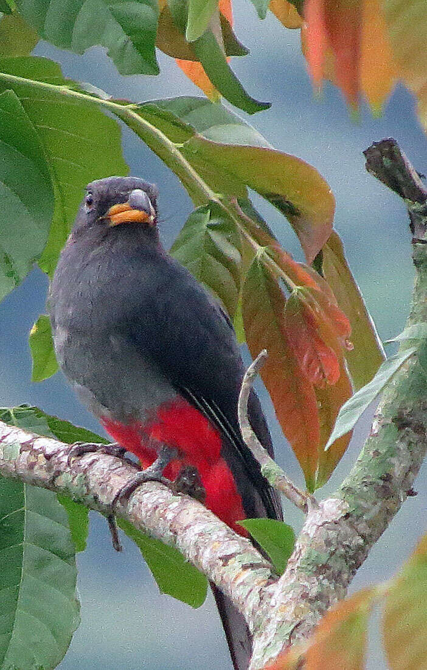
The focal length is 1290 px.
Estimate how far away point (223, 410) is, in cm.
100.0
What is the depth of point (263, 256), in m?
0.81
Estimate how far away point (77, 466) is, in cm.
88.1
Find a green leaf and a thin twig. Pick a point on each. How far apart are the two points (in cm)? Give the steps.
Green leaf: at (354, 312), depth ≈ 82.6 cm
Thin twig: at (260, 451), depth ≈ 63.2 cm
Difference in the image plane ≈ 9.8 cm
Depth difference = 82.6 - 63.2 = 19.4 cm
Distance = √(difference in the image plane² + depth difference²) = √(9.8² + 19.4²) = 21.7 cm
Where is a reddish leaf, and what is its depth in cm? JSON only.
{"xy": [280, 366], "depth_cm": 81.8}
